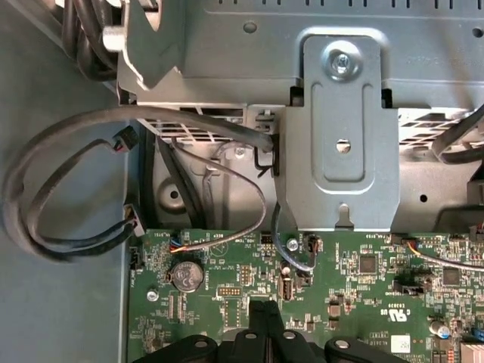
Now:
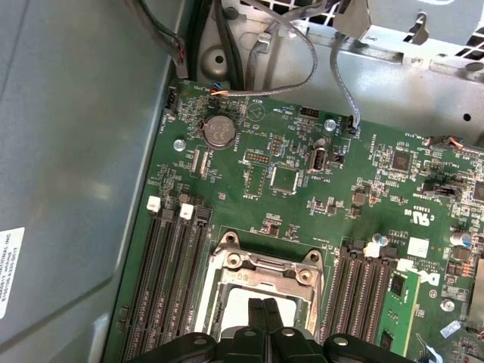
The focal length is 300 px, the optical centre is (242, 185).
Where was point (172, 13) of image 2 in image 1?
[117, 182]
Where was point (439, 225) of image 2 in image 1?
[417, 318]
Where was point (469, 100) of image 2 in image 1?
[422, 180]
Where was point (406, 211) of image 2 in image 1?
[382, 311]
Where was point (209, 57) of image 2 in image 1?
[164, 193]
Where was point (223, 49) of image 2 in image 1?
[176, 184]
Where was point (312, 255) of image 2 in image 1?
out of view
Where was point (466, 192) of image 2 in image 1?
[435, 280]
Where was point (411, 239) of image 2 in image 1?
[392, 337]
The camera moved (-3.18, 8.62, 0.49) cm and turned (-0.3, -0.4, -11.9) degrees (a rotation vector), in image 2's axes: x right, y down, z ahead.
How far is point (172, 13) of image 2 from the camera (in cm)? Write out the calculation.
Same point in image 1: (117, 182)
Lens distortion: small
Without the rotation = (117, 182) rotated by (0.3, 0.4, 11.9) degrees = (123, 155)
Disparity in y = 155 - 13 = 142 px
Pixels from centre = 155 - 185 = -30 px
Depth = (focal length * move down - pixels from centre * move ahead) / disparity = (300 * 8.62 - (-30) * 0.49) / 142 = (2586 - (-14.7)) / 142 = 2600.7 / 142 = 18.3 cm
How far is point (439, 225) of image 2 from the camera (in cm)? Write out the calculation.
Same point in image 1: (417, 318)
Lens distortion: small
Without the rotation = (417, 318) rotated by (0.3, 0.4, 11.9) degrees = (388, 350)
Disparity in y = 350 - 225 = 125 px
Pixels from centre = 350 - 185 = 165 px
Depth = (focal length * move down - pixels from centre * move ahead) / disparity = (300 * 8.62 - 165 * 0.49) / 125 = (2586 - 80.85) / 125 = 2505.15 / 125 = 20.0 cm
